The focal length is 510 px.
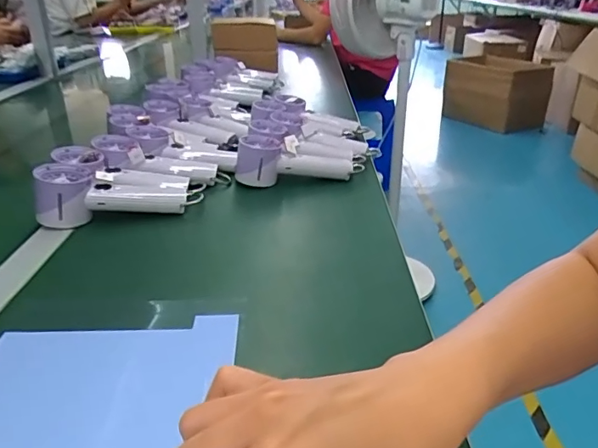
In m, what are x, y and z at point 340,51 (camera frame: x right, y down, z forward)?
(0.198, -0.828, 2.424)

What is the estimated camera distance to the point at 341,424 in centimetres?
21.8

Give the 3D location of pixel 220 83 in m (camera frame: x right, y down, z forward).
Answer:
(-0.186, -0.334, 1.216)

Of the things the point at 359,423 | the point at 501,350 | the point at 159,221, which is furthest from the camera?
the point at 159,221

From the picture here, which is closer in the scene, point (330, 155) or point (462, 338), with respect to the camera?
point (462, 338)

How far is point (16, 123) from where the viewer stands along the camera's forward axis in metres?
1.531

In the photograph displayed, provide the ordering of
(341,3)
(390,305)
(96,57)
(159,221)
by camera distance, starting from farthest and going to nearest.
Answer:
1. (96,57)
2. (341,3)
3. (159,221)
4. (390,305)

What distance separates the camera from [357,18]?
141.8 centimetres

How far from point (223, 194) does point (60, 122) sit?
688 mm

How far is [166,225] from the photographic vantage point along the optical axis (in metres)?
0.647

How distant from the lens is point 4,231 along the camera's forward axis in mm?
857

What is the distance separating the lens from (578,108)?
2434mm

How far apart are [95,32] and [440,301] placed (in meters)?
1.964

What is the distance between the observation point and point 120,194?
2.082 feet

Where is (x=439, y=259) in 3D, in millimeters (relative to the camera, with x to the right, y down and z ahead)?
(532, 133, 1897)

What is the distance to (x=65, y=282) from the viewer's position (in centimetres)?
52.1

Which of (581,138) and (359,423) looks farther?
(581,138)

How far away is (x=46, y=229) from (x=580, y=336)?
1.858 feet

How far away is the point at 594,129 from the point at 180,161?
7.362 feet

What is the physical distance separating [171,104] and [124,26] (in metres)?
1.950

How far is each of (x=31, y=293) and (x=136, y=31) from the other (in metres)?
2.365

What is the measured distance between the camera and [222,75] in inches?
49.85

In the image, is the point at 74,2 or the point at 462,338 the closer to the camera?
the point at 462,338
